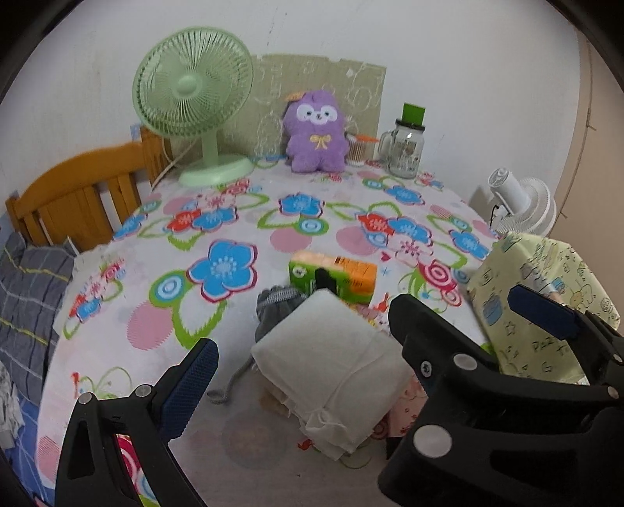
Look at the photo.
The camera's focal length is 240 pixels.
What's the depth of the surface at column 334, row 366 in this frame (cm)? Roughly is fine. 13 cm
Need the closer of the surface at column 408, row 340 and the surface at column 369, row 254 to the camera. The surface at column 408, row 340
From the camera's point of view, which is nearer: the surface at column 412, row 279 or the surface at column 240, row 365? The surface at column 240, row 365
Determine whether the surface at column 199, row 143 is positioned at a distance of less than 40 cm from the camera. Reply YES or NO. NO
What distance separates the surface at column 311, row 322 from the camera (cm)? Roughly is fine. 15 cm
How far apart, point to point, are the surface at column 334, row 366 and the surface at column 199, row 143 (cm)? Roughly is fine. 64 cm
